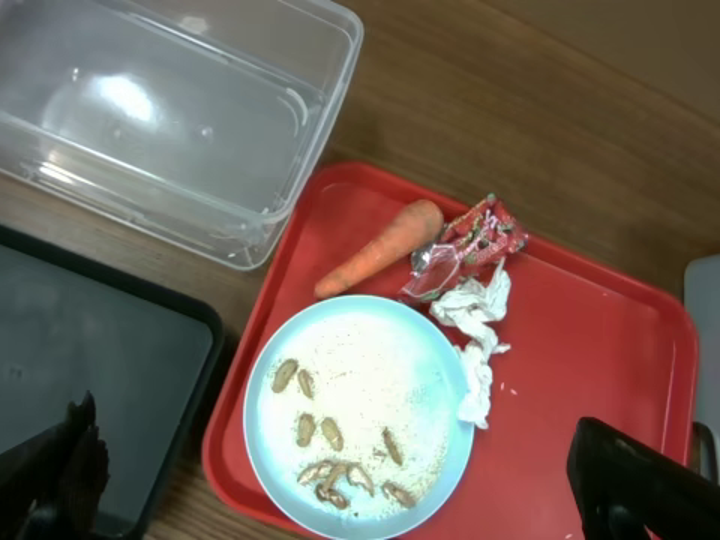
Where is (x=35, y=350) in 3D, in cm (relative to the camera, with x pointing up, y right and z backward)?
(-6.0, -24.1, -34.7)

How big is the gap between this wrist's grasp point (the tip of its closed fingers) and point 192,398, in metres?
0.296

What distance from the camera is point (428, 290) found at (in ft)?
1.380

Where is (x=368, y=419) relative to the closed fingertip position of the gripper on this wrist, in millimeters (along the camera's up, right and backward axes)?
(-85, 12, -294)

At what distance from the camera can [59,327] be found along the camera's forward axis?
35.5 centimetres

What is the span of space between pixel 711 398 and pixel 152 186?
0.511 meters

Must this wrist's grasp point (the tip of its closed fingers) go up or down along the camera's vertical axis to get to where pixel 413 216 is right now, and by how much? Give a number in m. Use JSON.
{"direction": "up", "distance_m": 0.079}

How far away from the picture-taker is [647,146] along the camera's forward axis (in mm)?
552

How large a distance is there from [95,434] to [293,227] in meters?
0.329

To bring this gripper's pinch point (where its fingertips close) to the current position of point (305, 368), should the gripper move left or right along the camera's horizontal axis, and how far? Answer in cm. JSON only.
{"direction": "left", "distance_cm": 3.8}

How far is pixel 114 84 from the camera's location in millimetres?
414

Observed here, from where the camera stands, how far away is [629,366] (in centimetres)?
47.1

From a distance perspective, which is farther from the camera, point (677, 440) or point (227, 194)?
point (677, 440)

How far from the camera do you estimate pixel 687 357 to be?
1.564ft

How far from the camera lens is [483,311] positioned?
1.325 ft

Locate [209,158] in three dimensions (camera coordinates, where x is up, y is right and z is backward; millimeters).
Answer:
(97, -132, -418)

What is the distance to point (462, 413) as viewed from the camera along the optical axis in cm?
39.4

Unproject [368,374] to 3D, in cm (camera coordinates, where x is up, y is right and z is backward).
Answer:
(-8.5, 0.6, -39.8)

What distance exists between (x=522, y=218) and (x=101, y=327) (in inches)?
15.36

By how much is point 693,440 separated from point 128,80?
60.9cm

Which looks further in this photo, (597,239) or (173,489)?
(597,239)

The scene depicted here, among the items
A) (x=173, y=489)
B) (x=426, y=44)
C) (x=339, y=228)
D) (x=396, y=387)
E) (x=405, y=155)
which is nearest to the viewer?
(x=173, y=489)

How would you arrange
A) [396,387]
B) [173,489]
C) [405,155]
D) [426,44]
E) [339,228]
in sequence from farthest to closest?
[426,44] > [405,155] > [339,228] > [396,387] > [173,489]

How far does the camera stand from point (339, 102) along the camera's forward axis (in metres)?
0.353

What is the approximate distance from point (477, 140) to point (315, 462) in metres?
0.342

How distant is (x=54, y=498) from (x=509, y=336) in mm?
414

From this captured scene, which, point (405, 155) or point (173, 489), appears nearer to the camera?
point (173, 489)
